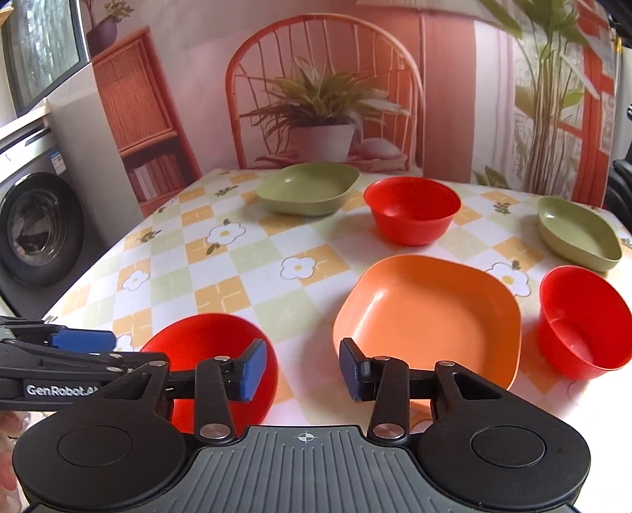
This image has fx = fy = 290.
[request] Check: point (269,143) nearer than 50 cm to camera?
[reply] No
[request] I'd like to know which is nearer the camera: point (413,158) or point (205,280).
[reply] point (205,280)
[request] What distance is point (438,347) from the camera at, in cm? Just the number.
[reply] 22.5
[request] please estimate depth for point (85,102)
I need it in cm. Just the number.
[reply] 85.6
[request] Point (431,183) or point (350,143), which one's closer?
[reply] point (431,183)
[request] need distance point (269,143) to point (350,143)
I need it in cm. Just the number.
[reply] 19.0
